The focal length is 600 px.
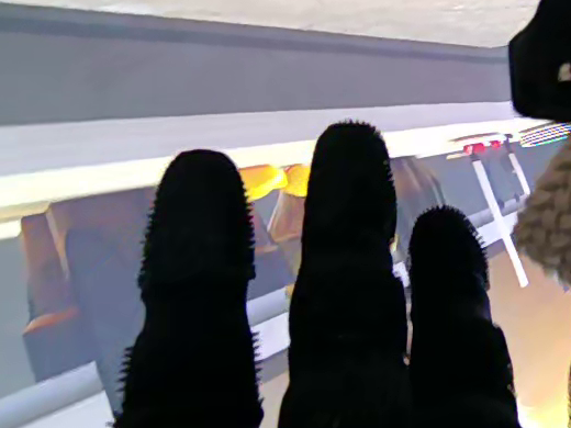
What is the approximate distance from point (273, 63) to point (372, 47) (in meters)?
0.16

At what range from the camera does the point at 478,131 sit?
0.80 metres

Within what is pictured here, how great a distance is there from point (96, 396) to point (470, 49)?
68.1 cm

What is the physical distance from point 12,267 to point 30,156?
7.0 cm

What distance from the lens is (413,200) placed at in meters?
0.68

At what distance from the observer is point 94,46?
0.47 metres

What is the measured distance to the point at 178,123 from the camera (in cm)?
49.9

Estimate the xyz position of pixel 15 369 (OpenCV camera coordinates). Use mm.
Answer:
(-143, 85, 391)

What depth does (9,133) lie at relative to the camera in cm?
42.3

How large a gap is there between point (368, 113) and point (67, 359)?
1.241ft

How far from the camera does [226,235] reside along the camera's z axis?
120 mm

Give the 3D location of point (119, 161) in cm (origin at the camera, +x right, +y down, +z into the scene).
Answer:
(-10.9, -3.8, 46.0)

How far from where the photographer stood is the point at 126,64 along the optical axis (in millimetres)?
485

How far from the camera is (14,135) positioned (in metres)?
0.42

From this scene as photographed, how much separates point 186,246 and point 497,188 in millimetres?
758

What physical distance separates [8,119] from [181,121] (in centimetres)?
11.8

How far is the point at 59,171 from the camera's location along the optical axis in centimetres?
43.4

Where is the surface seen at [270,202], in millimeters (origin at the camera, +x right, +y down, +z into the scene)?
(-9, -11, 539)
